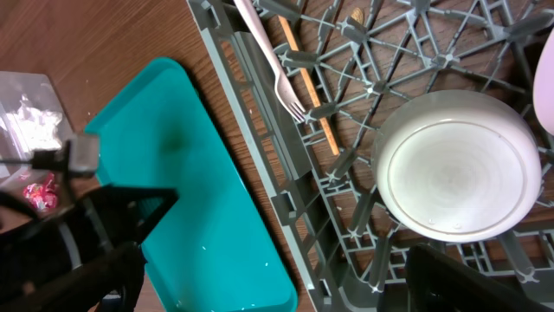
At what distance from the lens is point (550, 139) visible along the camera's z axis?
0.738 ft

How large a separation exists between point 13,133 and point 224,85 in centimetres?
55.2

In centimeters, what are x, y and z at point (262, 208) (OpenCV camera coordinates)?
(-1.7, 7.4, 38.7)

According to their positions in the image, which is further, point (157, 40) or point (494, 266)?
point (157, 40)

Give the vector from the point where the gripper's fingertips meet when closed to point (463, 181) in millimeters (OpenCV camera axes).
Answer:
(127, -17, 93)

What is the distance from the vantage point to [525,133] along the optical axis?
0.172 meters

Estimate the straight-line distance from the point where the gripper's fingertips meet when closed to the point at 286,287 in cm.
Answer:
34.3

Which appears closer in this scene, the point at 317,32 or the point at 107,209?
the point at 107,209

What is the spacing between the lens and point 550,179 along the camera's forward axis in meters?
0.237

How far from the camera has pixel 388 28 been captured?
0.262 m

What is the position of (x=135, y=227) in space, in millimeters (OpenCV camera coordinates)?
(-145, 75, 291)

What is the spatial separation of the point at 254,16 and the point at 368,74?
13.0cm

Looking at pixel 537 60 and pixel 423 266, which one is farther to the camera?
pixel 537 60

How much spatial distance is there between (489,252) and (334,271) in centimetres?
15.1

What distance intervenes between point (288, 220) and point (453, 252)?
0.173 m

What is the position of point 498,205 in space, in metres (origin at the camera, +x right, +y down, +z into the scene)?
(0.147, 0.034, 0.183)

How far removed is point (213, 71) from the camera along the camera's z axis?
0.371 m

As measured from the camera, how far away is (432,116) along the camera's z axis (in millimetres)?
188

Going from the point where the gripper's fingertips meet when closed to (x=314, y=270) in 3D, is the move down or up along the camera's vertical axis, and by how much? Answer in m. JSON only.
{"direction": "down", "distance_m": 0.082}

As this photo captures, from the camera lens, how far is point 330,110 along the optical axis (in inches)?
10.95

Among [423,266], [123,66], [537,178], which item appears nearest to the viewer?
[423,266]

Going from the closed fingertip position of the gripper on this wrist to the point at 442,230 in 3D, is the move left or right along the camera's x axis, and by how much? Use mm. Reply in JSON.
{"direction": "right", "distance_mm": 121}

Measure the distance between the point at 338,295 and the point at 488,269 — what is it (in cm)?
14.6

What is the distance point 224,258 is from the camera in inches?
17.43

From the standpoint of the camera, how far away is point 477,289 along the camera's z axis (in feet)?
0.210

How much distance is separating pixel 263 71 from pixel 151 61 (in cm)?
19.7

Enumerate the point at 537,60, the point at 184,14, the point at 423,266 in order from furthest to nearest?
the point at 184,14 → the point at 537,60 → the point at 423,266
